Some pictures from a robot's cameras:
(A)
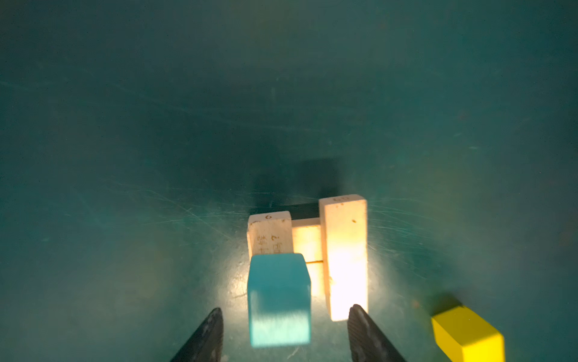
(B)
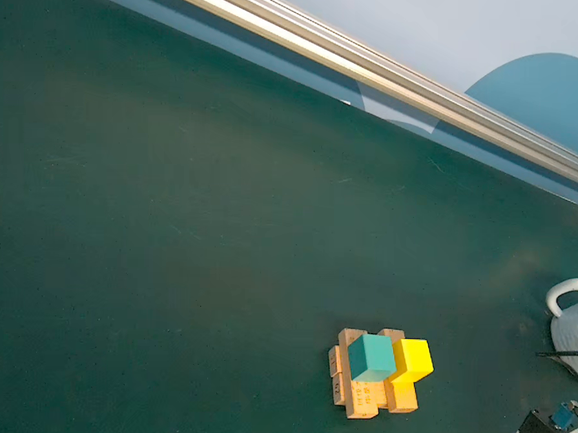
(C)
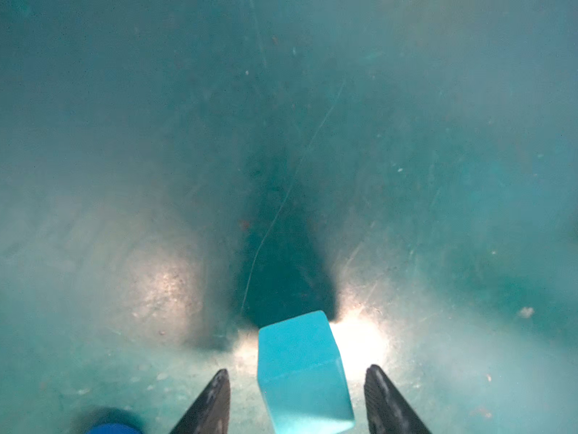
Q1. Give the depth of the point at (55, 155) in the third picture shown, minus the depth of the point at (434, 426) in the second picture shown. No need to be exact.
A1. -30 cm

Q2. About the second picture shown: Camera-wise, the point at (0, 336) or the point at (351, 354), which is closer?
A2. the point at (0, 336)

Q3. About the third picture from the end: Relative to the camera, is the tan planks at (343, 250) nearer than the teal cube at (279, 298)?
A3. no

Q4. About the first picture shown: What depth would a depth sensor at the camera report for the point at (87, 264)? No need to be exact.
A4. around 14 cm

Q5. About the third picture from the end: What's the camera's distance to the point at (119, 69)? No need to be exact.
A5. around 11 cm

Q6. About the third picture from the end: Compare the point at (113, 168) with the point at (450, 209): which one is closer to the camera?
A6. the point at (113, 168)

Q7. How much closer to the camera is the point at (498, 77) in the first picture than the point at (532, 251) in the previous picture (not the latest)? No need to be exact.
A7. 50 cm

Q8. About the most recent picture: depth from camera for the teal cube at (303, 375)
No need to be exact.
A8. around 8 cm

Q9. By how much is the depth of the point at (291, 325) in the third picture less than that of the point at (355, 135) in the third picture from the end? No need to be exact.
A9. 3 cm

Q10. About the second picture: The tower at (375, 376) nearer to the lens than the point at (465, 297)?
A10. yes

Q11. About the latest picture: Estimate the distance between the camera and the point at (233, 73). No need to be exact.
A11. around 9 cm

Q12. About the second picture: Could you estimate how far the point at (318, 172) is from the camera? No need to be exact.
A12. around 53 cm

